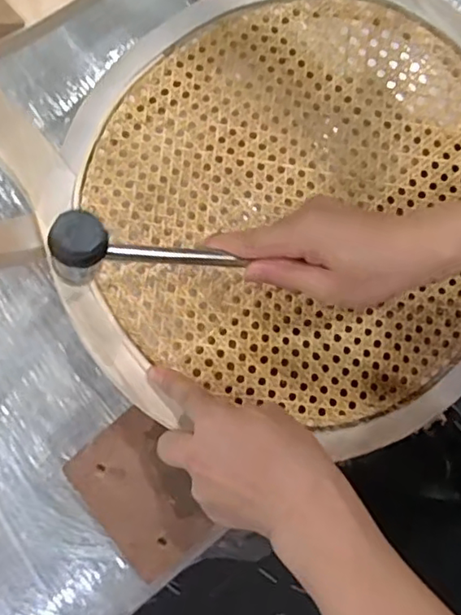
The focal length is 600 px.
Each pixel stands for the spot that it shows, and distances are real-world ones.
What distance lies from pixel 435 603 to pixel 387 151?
36.6cm

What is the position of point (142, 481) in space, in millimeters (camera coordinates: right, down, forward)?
(-79, 158, 576)

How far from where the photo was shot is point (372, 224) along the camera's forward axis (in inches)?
16.70

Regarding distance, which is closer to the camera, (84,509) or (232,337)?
(232,337)

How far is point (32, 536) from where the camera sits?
591mm

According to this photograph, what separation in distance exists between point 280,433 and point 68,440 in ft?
0.894

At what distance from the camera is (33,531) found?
59.1 centimetres

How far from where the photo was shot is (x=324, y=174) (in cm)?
53.8

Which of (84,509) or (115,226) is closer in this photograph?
(115,226)

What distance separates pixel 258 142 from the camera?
0.540 m

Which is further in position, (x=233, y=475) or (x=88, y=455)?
(x=88, y=455)

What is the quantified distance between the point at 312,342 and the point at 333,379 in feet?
0.126

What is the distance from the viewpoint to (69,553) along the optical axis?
1.918 ft

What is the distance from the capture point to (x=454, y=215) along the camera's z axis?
1.362 ft

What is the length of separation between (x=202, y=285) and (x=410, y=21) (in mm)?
311

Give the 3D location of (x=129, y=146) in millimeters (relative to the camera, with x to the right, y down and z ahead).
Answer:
(-90, -147, 543)

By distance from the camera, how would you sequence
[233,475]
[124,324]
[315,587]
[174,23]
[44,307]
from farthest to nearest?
[44,307] > [174,23] > [124,324] > [233,475] > [315,587]

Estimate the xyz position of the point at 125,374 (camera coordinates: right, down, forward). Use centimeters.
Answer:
(-8.4, 5.3, 50.5)

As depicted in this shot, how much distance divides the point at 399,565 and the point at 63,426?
0.363m

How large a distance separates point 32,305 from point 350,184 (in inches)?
13.53

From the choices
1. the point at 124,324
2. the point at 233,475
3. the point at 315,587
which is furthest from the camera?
the point at 124,324

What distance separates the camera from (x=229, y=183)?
1.762 feet

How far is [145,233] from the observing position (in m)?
0.527
